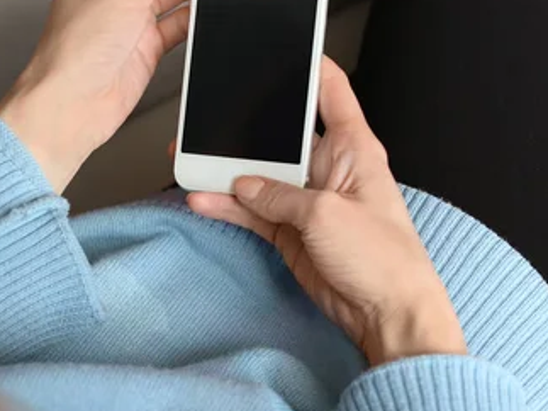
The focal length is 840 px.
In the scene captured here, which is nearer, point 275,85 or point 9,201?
point 9,201

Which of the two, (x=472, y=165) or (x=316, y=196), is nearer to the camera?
(x=316, y=196)

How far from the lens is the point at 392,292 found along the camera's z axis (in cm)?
50

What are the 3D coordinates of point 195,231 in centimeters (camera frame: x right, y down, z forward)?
(-5, 2, 56)

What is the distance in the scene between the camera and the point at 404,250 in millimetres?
508

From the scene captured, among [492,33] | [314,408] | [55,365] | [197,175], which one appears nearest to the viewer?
[55,365]

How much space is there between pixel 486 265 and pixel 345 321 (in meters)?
0.10

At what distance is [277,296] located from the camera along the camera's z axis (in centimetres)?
56

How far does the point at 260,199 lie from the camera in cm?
53

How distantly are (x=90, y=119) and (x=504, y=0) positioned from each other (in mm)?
359

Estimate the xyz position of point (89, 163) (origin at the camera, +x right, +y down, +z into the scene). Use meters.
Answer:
(-0.17, -0.04, 0.77)

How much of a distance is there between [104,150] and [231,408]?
1.34 ft

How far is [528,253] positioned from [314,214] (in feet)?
0.70

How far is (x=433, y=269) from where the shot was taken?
0.52 metres

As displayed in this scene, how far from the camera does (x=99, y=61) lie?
0.56 metres

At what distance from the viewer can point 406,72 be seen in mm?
682

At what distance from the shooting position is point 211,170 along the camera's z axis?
573 millimetres

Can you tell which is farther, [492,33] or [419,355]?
[492,33]

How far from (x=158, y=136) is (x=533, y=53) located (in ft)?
1.09

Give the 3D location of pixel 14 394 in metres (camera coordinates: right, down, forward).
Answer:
(-0.12, 0.09, 0.39)

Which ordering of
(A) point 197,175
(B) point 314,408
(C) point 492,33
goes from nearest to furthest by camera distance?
1. (B) point 314,408
2. (A) point 197,175
3. (C) point 492,33

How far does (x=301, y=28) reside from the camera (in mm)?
557

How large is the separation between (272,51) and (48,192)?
0.18 m
